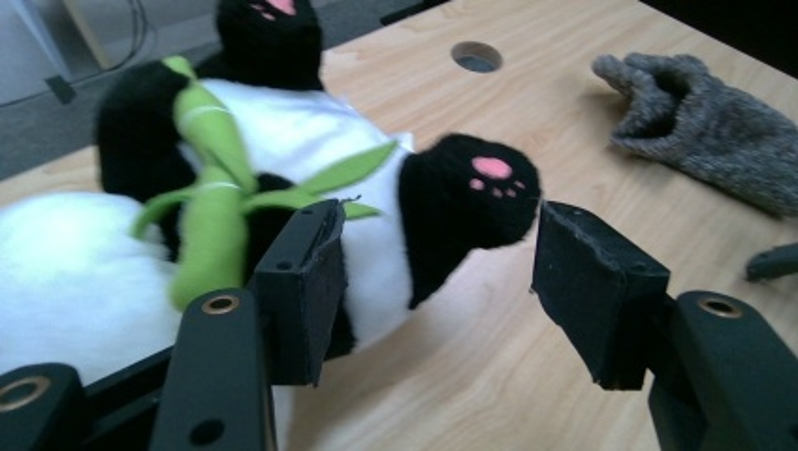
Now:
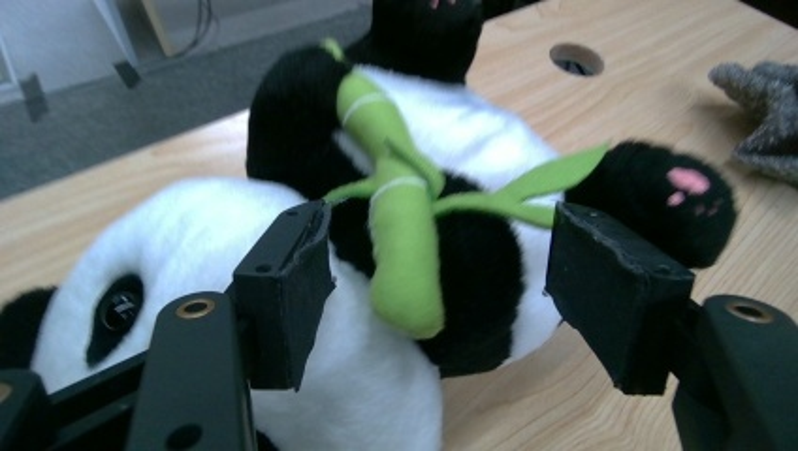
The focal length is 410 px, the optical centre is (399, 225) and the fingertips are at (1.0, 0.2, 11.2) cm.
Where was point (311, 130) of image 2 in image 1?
[151, 143]
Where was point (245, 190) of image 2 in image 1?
[76, 204]
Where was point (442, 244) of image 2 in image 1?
[251, 240]
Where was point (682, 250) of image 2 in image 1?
[491, 230]
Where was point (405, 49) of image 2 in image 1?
[250, 62]
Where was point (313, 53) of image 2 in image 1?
[149, 71]
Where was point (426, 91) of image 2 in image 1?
[274, 99]
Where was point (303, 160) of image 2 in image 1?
[143, 172]
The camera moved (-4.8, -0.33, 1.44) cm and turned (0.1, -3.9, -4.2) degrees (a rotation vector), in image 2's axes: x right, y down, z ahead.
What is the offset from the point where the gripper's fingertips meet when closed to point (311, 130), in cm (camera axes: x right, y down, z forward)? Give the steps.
In image 1: (151, 143)
Lens distortion: small
With the camera's turn undone = (151, 143) rotated by (-0.1, 3.9, 4.2) degrees = (194, 130)
Shift in x = 194 - 311 = -117 px
Pixels from centre = 194 - 399 = -205 px
Depth = (focal length * move right - pixels from centre * move ahead) / shift = (410 * (-4.8) - (-205) * 1.44) / (-117) = (-1968 - (-295.2)) / (-117) = -1672.8 / (-117) = 14.3 cm
Right of the camera = (x - centre x) * depth / focal length = (311 - 399) * 14.3 / 410 = -3.1 cm
Down from the camera = (y - centre y) * depth / focal length = (130 - 225) * 14.3 / 410 = -3.3 cm
From the fingertips = (right, down, depth) - fingertips = (-3.1, -3.3, 14.3) - (1.0, 0.2, 11.2) = (-4.1, -3.5, 3.1) cm
Between the fingers? no
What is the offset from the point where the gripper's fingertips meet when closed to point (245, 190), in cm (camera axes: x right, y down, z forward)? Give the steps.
In image 1: (76, 204)
Lens distortion: small
With the camera's turn undone = (76, 204) rotated by (-0.1, 3.9, 4.2) degrees = (121, 184)
Shift in x = 121 - 245 = -124 px
Pixels from centre = 121 - 399 = -278 px
Depth = (focal length * move right - pixels from centre * move ahead) / shift = (410 * (-4.8) - (-278) * 1.44) / (-124) = (-1968 - (-400.32)) / (-124) = -1567.68 / (-124) = 12.6 cm
Right of the camera = (x - centre x) * depth / focal length = (245 - 399) * 12.6 / 410 = -4.7 cm
Down from the camera = (y - centre y) * depth / focal length = (190 - 225) * 12.6 / 410 = -1.1 cm
From the fingertips = (right, down, depth) - fingertips = (-4.7, -1.1, 12.6) - (1.0, 0.2, 11.2) = (-5.7, -1.3, 1.4) cm
Between the fingers? no
